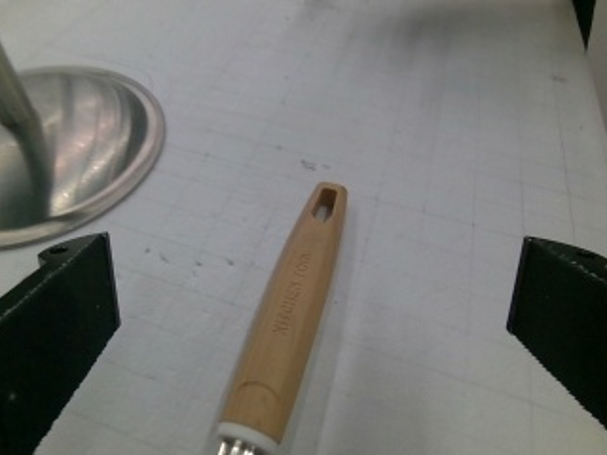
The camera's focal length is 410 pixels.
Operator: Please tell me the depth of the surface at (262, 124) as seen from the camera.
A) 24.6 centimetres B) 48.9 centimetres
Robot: A
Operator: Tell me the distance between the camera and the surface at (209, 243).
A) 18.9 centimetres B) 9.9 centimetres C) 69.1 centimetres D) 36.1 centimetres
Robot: A
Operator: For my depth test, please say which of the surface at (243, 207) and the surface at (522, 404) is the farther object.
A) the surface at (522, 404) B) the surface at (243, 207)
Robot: B
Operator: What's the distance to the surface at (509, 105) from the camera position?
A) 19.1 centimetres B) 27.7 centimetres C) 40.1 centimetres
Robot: B
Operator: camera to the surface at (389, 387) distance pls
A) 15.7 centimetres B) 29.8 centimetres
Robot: A
